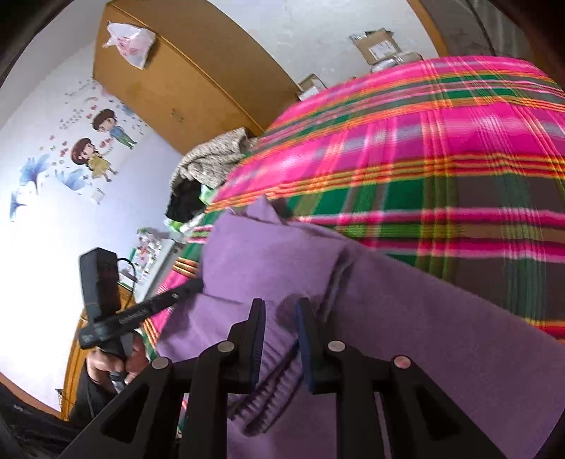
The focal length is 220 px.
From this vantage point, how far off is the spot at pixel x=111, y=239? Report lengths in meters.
1.17
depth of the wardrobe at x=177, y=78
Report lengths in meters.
0.78
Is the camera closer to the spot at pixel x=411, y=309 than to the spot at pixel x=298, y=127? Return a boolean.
True
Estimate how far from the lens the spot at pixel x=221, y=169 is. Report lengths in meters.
0.90
